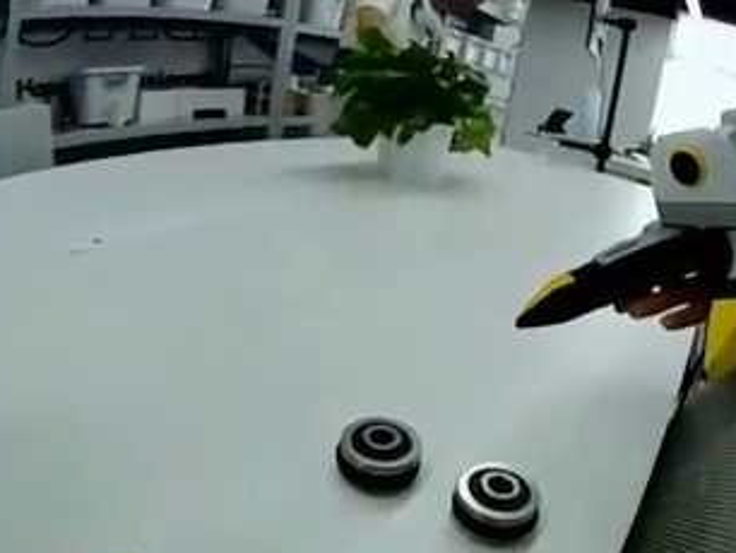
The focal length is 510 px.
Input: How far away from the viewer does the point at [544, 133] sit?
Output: 2103 mm
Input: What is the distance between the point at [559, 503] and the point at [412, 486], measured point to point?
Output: 80 mm
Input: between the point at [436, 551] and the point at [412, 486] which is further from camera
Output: The point at [412, 486]
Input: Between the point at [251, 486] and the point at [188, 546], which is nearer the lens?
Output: The point at [188, 546]
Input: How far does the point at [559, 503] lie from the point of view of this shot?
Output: 236 mm
